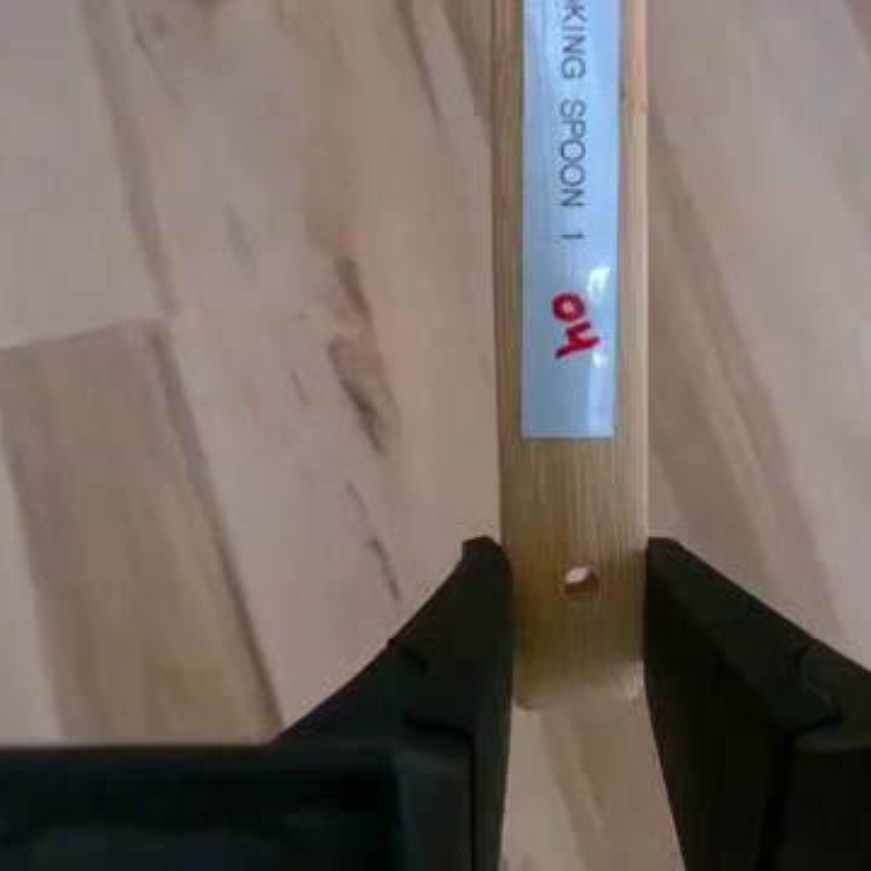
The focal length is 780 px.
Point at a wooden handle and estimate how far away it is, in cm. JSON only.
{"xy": [572, 480], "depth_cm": 10.0}
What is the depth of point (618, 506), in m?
0.100
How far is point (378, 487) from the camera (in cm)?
19.0
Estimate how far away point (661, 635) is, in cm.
8.7
